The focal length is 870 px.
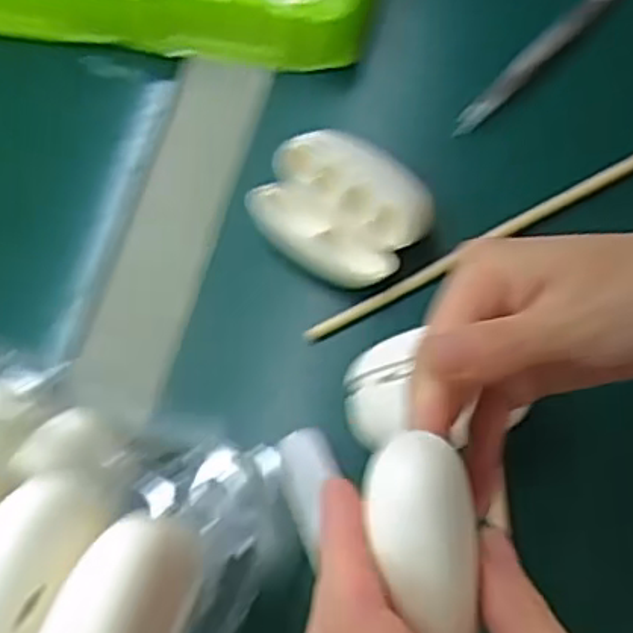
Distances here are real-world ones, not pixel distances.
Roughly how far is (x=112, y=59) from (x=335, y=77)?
0.112 meters

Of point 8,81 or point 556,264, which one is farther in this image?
point 8,81

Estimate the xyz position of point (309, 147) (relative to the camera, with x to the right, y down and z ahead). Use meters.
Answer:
(-0.002, -0.071, 0.369)

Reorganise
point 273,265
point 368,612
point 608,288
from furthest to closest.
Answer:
1. point 273,265
2. point 608,288
3. point 368,612

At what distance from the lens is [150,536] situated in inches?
10.06

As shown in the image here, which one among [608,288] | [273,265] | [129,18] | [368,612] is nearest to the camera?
[368,612]

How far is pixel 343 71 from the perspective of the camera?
423 mm

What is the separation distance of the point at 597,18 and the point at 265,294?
20.8 centimetres

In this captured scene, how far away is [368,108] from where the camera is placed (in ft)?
1.394

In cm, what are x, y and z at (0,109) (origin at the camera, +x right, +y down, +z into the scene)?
(-16.2, -10.6, 46.8)

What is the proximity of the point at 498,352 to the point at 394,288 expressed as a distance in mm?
137

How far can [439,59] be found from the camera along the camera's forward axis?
42.7 centimetres

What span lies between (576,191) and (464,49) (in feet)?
0.325

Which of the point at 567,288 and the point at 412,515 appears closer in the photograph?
the point at 412,515

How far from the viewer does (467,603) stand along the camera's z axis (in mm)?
198

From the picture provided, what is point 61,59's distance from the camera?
45.0cm

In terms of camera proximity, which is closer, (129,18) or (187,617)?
(187,617)

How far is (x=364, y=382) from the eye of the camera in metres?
0.341

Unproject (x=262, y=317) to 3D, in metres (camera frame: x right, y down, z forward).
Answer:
(-0.023, 0.000, 0.379)

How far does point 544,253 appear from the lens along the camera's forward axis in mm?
266

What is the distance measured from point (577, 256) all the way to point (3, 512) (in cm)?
18.5

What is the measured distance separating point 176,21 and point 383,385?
20.7 centimetres

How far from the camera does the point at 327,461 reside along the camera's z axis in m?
0.348
